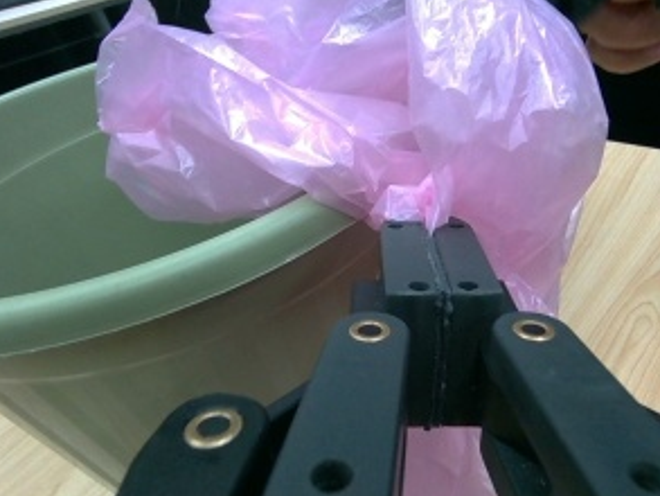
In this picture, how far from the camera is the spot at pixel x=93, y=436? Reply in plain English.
From the lens, the spot at pixel x=93, y=436 is about 0.159 m away.

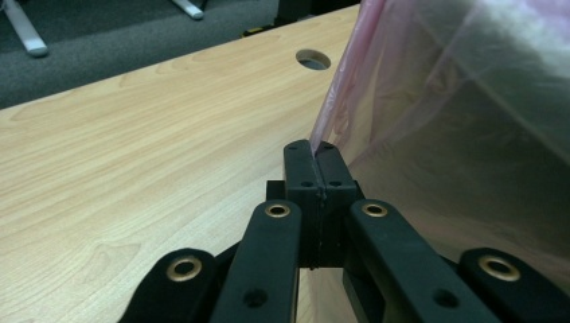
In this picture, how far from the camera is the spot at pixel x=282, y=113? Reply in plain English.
From the lens, the spot at pixel x=282, y=113 is about 0.320 m away.

